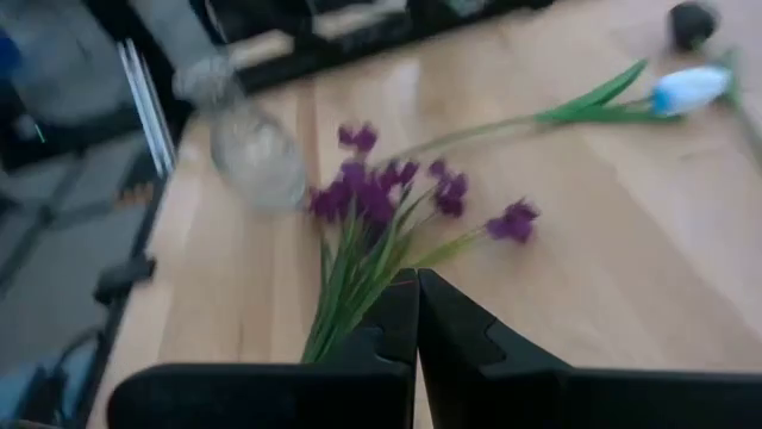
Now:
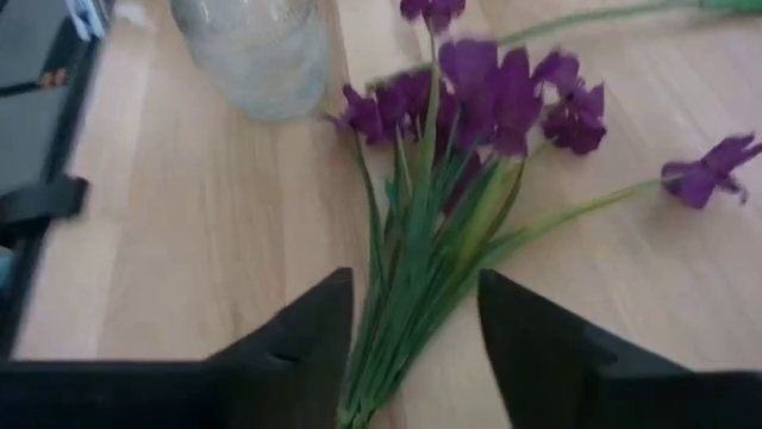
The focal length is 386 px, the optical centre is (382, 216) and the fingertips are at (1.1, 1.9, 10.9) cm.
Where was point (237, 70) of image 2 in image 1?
[250, 187]
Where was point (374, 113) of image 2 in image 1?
[329, 202]
